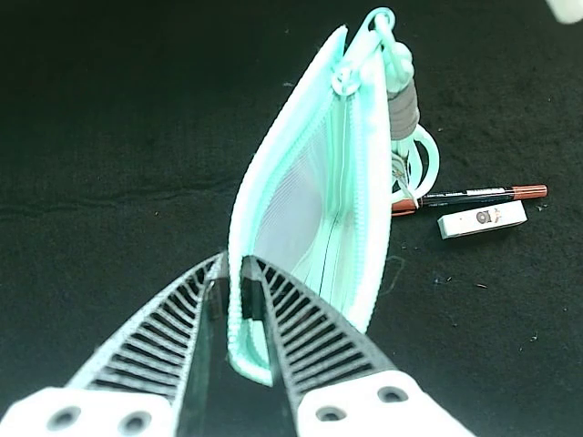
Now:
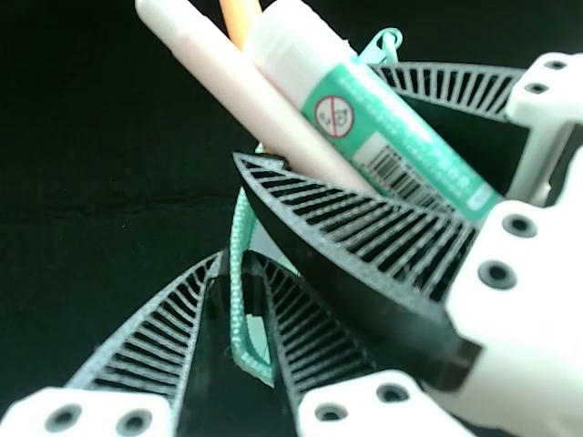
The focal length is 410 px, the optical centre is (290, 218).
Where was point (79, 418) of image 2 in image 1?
on the gripper
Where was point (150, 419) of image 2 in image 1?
on the gripper
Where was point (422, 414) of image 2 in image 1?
on the gripper
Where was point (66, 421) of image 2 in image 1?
on the gripper
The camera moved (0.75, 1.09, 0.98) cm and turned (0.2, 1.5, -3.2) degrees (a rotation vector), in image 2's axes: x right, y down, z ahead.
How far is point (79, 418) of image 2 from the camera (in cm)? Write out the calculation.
Same point in image 1: it moves with the camera, so can't triangulate
Depth ≈ 7.0 cm
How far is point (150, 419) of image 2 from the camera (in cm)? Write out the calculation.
Same point in image 1: it moves with the camera, so can't triangulate
Depth ≈ 7.0 cm
